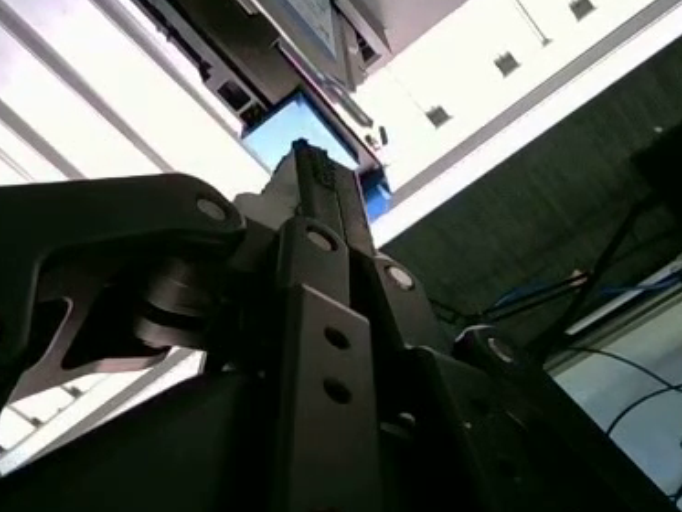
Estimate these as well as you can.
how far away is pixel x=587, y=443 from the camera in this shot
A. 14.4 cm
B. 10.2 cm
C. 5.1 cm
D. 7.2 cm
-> B
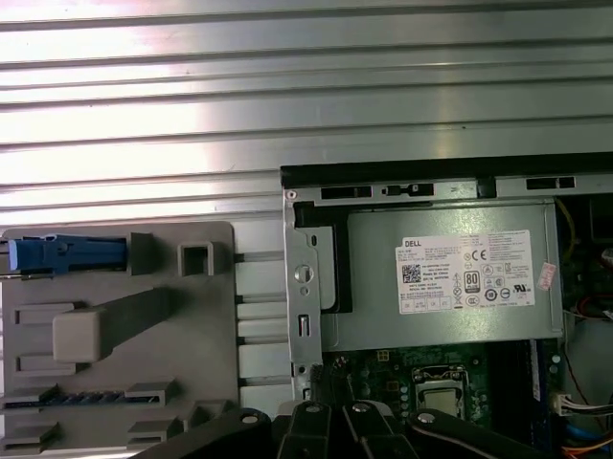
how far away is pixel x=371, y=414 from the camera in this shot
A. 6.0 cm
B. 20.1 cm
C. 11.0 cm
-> C
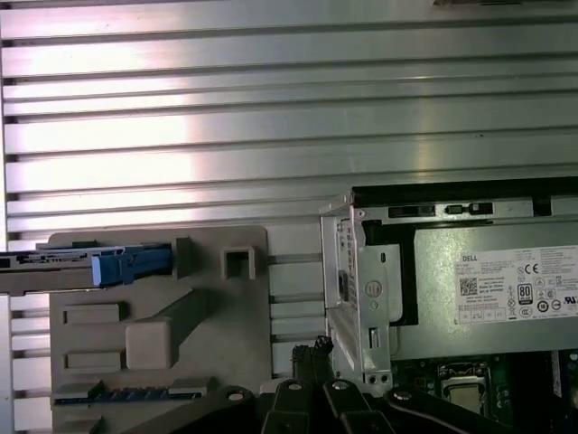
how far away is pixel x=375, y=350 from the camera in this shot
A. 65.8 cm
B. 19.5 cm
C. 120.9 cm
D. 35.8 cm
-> B
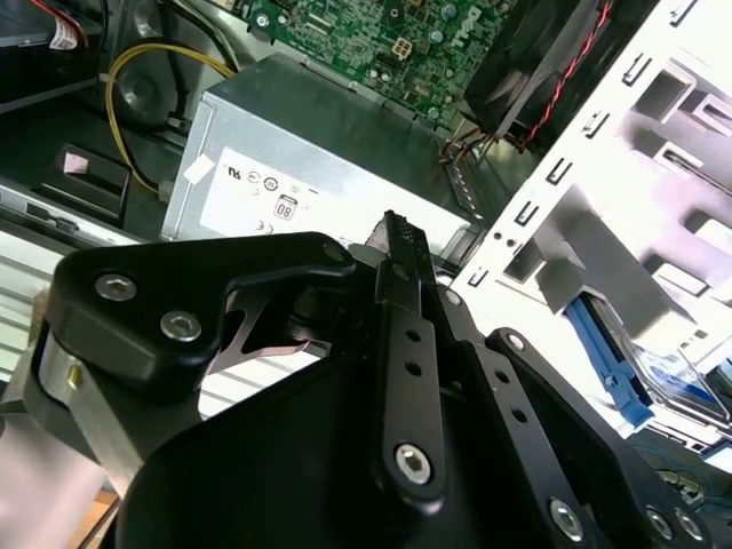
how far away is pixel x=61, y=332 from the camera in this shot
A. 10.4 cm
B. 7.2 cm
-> B
